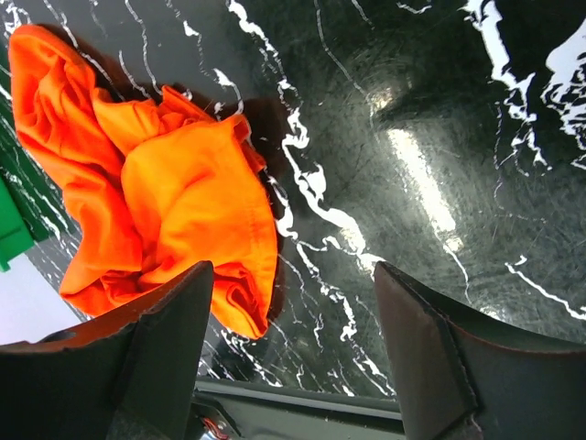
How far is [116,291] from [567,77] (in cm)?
36.9

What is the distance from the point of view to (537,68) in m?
0.138

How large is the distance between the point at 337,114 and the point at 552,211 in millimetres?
113

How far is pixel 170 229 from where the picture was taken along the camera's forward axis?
26.6cm

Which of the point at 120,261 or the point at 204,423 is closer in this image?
the point at 120,261

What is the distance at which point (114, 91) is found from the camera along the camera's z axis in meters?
0.282

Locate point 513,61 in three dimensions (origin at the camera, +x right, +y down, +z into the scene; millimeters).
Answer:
(86, -64, 141)

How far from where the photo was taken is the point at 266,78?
20.4 centimetres

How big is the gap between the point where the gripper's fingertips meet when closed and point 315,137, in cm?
9.1

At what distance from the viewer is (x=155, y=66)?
9.65 inches

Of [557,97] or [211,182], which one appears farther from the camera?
[211,182]

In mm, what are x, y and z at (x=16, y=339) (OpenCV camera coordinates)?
(-549, 226, 694)

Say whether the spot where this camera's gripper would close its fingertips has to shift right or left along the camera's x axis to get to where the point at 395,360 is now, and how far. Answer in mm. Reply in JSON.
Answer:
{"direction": "right", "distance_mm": 35}

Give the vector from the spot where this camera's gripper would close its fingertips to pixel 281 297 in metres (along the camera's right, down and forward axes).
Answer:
(-0.011, 0.044, 0.159)

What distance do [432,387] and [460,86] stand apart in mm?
126

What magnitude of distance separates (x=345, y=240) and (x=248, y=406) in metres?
0.352

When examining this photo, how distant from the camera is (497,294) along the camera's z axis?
19.8cm

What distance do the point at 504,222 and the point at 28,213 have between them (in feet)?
2.086

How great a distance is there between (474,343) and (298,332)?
10.49 inches

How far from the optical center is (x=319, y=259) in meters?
0.259

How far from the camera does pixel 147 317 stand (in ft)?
0.292

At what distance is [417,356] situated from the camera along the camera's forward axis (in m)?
0.099

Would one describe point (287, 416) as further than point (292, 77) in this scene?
Yes

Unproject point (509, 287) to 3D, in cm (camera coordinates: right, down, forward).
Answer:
(11.5, 3.4, 19.2)

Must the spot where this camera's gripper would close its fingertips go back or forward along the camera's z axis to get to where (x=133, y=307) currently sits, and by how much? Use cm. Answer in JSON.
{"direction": "back", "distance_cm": 5.3}

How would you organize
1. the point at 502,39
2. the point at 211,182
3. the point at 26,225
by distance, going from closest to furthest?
the point at 502,39
the point at 211,182
the point at 26,225

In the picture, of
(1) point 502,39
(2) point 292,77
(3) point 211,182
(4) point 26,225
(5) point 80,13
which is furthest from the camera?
(4) point 26,225
